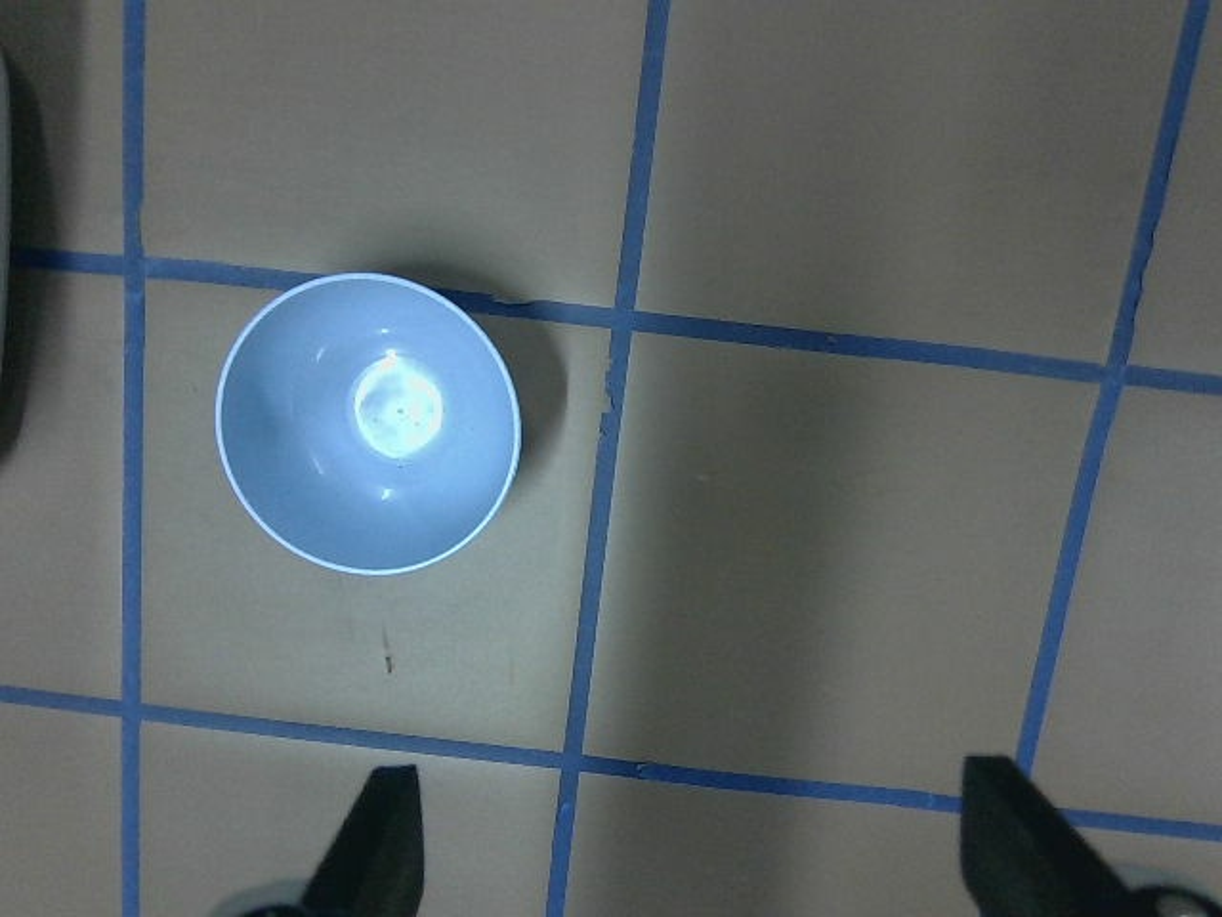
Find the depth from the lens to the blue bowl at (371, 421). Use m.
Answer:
Somewhere near 0.437 m.
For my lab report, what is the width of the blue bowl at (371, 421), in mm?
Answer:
My estimate is 134 mm.
